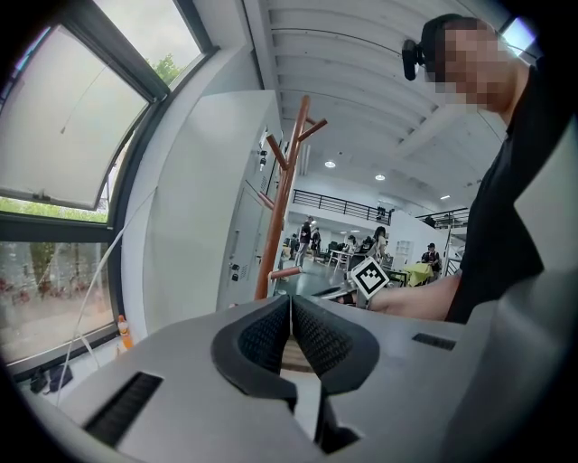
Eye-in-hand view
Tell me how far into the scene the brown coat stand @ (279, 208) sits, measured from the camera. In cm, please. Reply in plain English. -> Depth: 35.2 centimeters.
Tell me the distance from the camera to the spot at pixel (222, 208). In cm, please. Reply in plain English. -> 43.3 centimeters or so.
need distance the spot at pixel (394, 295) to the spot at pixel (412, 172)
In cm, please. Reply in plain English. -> It's about 281.6 centimeters.
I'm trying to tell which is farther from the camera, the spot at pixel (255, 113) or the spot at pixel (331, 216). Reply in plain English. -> Looks like the spot at pixel (331, 216).
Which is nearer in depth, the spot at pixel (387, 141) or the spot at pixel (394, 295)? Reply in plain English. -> That's the spot at pixel (394, 295).
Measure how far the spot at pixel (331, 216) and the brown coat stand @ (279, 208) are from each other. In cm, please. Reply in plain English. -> It's about 442.5 centimeters.
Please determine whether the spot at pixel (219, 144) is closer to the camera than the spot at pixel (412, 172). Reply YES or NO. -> YES
